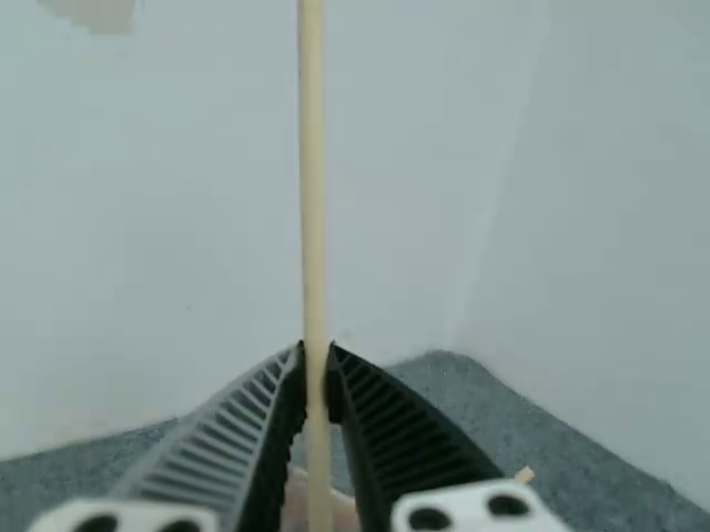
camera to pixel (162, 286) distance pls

414 millimeters

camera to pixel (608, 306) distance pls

580 millimeters

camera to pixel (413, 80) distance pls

519 millimeters

